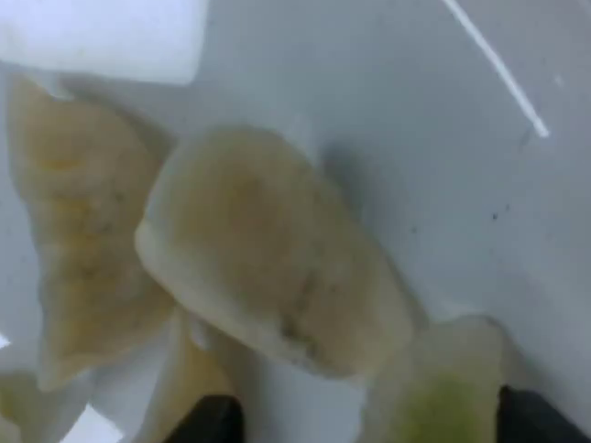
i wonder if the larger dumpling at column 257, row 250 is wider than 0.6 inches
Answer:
Yes.
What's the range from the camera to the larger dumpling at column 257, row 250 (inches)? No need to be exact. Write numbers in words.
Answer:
Five inches.
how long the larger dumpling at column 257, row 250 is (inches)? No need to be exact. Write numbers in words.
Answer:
Two inches.
